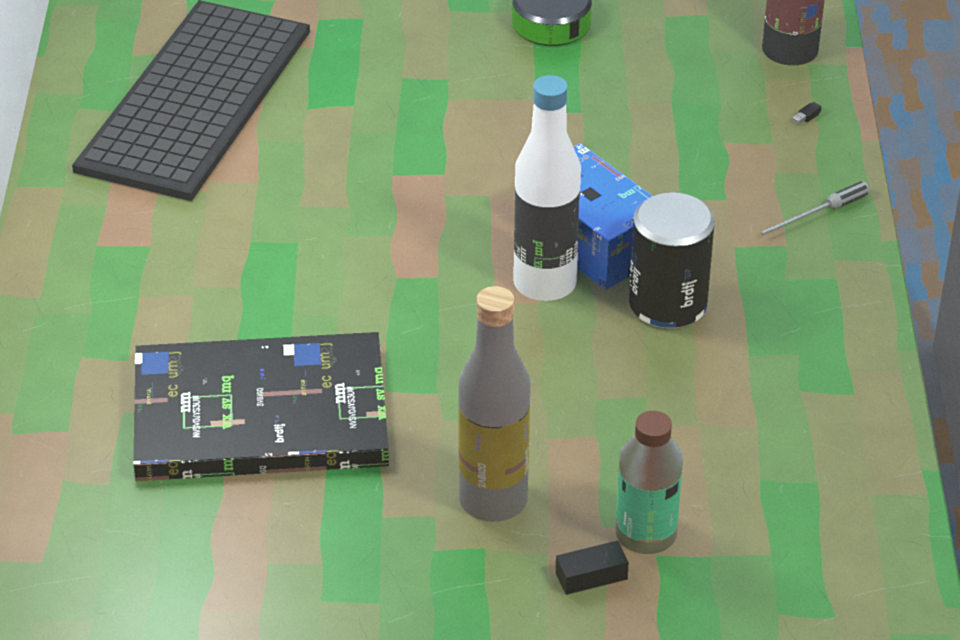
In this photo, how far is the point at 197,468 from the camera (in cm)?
220.1

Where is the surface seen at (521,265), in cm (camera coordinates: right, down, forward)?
(3.9, -5.1, 236.6)

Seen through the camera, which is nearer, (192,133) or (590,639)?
(590,639)

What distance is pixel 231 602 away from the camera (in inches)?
82.75

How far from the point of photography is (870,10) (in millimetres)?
4222

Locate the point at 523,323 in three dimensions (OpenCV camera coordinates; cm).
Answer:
(4.1, 0.3, 235.8)

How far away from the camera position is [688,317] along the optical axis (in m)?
2.34

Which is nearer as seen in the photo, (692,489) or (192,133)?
(692,489)

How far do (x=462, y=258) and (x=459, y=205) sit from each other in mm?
80

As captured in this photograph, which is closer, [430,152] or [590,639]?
[590,639]

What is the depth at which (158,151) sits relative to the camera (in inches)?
99.15

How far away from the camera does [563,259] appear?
2.35 m

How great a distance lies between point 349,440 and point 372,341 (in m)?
0.13

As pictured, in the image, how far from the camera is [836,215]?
2475 mm

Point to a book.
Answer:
(259, 406)

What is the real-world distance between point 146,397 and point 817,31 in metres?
0.84

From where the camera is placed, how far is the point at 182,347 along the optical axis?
2301 mm

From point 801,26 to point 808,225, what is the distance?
0.27 meters
